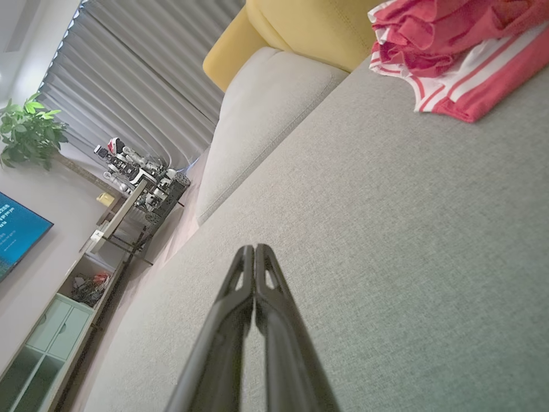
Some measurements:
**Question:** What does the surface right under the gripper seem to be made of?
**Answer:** It seems to be made of woven grey fabric.

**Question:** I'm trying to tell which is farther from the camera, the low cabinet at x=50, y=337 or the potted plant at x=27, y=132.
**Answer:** The potted plant.

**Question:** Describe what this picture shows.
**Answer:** A tilted view over a grey sofa seat shows a gripper's dark fingers, a crumpled red and white striped cloth, a light cushion and a yellow backrest, with a plant, a screen, shelving and some machinery in the background.

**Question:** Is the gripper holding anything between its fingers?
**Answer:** No, it's empty.

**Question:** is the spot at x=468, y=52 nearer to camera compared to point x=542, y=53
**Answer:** No.

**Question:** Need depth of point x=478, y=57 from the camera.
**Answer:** ~0.7 ft.

